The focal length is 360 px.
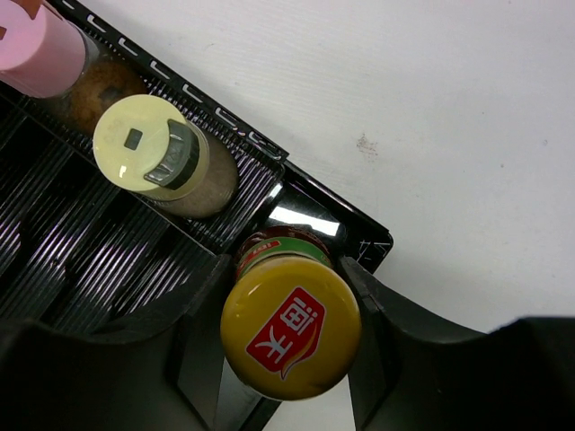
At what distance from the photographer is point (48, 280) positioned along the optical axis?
256mm

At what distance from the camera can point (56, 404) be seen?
43 millimetres

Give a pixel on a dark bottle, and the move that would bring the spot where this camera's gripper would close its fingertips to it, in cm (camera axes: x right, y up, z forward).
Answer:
[289, 328], offset (0.1, -0.5, -6.9)

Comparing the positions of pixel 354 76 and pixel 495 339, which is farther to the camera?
pixel 354 76

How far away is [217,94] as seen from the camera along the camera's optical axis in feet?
0.912

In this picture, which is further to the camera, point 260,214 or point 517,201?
point 517,201

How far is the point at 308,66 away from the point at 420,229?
15.4 centimetres

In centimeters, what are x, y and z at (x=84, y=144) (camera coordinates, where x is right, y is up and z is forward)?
(-13.9, 4.9, 24.4)

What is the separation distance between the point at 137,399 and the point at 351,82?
0.268 meters

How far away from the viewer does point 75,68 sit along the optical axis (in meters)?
0.191

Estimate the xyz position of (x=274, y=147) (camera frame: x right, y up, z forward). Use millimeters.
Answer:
(-6, 42, 227)

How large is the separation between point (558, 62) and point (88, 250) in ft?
1.280

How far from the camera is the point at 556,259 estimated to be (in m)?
0.269

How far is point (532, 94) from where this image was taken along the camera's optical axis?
0.907ft

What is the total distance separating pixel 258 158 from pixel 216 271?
15.5 centimetres

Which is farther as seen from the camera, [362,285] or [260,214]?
[260,214]

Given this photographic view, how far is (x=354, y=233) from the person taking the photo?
262mm

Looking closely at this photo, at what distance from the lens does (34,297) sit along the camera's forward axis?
10.05 inches
